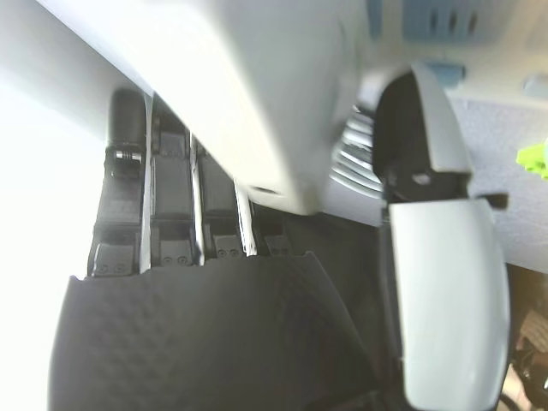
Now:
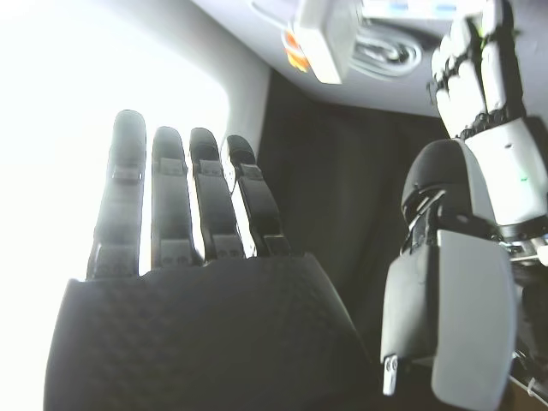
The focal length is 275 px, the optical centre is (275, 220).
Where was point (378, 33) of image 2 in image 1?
[365, 120]
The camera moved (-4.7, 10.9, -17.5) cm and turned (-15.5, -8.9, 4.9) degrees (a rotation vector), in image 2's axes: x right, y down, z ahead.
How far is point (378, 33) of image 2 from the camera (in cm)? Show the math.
Match in image 1: (365, 120)
Lens distortion: too large to triangulate
Depth by eye ≈ 32.5 cm
